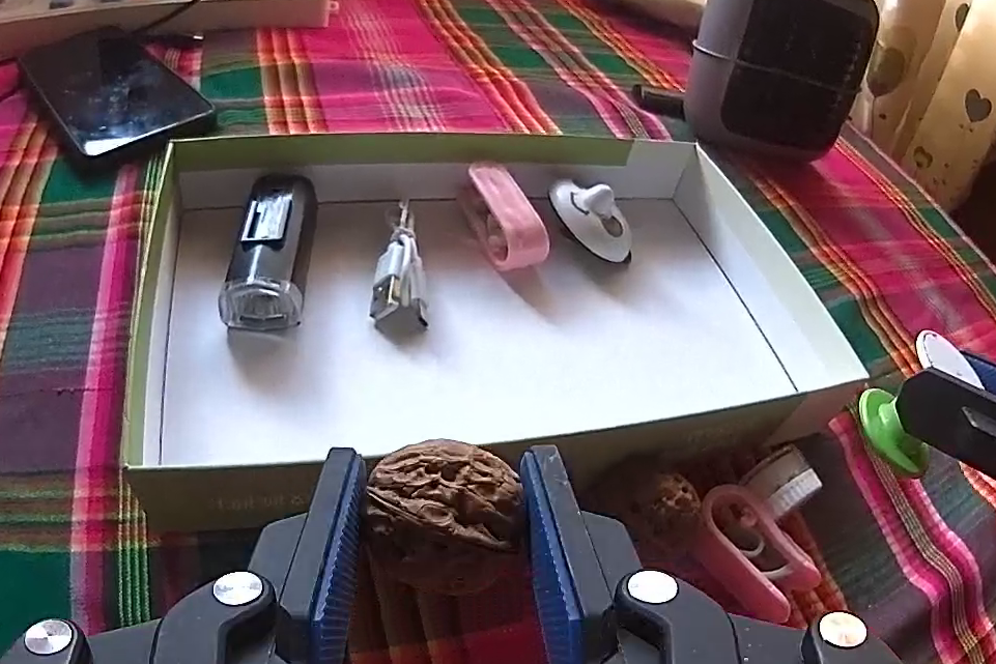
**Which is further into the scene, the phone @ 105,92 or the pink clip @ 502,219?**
The phone

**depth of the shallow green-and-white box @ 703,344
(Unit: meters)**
Approximately 0.245 m

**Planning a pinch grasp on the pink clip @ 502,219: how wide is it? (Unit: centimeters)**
Approximately 2.7 cm

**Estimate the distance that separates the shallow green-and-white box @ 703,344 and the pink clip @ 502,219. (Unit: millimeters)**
Approximately 97 mm

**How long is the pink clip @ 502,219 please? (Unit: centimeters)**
Approximately 4.8 cm

